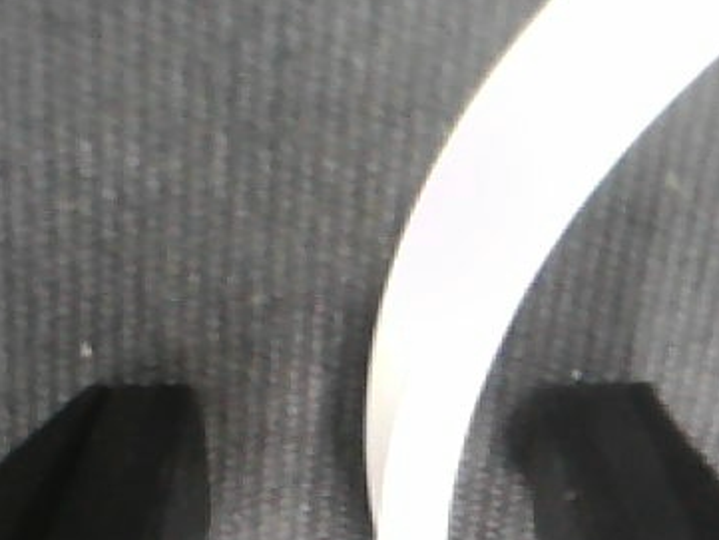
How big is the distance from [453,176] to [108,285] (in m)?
0.041

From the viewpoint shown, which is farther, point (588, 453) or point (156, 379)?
point (156, 379)

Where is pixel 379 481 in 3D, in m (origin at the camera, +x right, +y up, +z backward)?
(0.002, -0.022, -0.105)

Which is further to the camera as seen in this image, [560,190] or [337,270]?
[337,270]

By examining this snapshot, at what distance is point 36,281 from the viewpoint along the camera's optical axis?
112 millimetres

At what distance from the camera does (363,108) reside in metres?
0.104

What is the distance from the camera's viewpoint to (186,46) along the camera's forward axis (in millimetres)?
100

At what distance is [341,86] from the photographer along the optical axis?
4.04 inches

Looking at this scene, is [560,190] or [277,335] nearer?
[560,190]

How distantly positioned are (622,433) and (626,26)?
4.0 cm

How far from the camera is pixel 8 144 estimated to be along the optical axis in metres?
0.103

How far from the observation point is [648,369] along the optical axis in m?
0.119

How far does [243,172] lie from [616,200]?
0.041 m

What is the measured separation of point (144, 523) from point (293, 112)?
4.3 centimetres

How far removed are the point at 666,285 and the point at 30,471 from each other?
0.070 metres

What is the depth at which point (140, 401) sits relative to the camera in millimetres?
107

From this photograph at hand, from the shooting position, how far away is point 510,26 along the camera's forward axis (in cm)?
10.3

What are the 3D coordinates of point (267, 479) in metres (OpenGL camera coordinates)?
(-0.011, -0.026, -0.125)

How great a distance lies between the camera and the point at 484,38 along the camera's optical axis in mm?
103

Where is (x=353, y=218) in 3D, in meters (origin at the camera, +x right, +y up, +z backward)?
(-0.001, 0.006, -0.109)

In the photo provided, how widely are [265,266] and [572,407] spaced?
1.45 inches
